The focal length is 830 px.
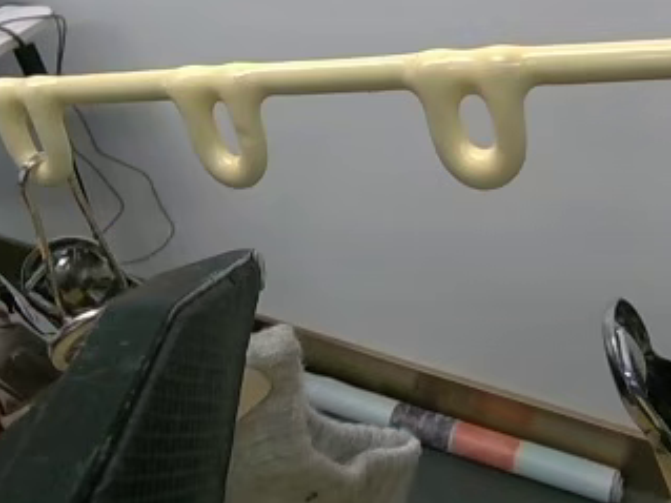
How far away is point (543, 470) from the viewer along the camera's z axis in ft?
3.419

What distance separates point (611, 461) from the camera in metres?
1.038

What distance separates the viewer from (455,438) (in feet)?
3.588

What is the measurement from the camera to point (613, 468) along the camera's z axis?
103.1 centimetres

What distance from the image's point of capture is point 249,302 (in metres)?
0.106

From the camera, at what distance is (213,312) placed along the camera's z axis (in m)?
0.091

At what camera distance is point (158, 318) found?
0.082 meters

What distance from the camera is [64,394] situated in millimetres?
74

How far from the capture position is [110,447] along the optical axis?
0.224 ft

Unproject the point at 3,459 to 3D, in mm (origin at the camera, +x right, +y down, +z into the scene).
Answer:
(-26, 16, 69)
